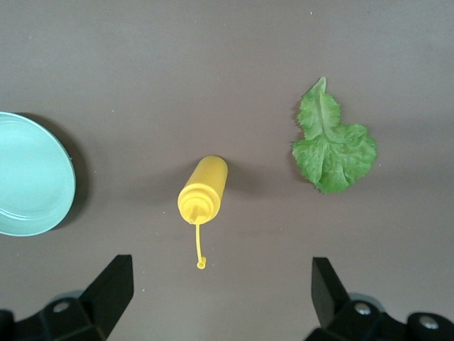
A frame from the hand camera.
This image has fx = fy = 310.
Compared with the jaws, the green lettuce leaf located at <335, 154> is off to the right.
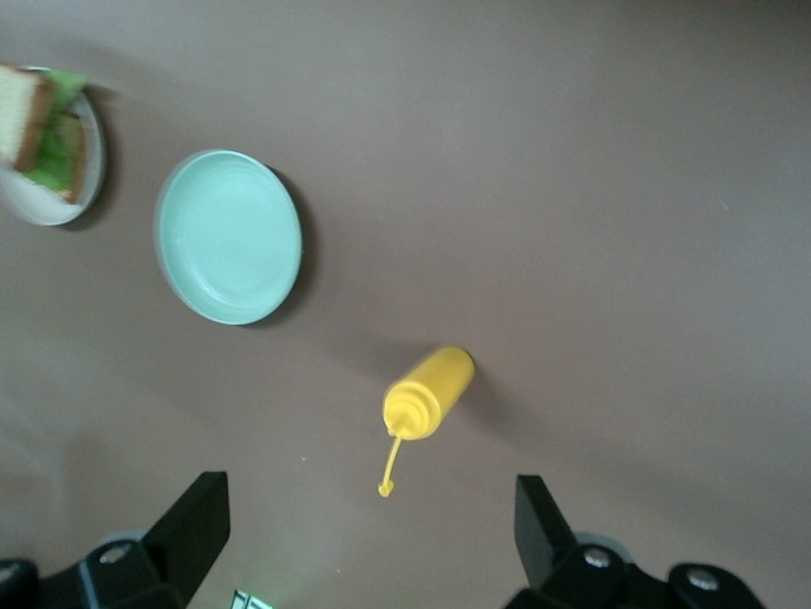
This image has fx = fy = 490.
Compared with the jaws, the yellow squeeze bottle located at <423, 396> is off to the right.
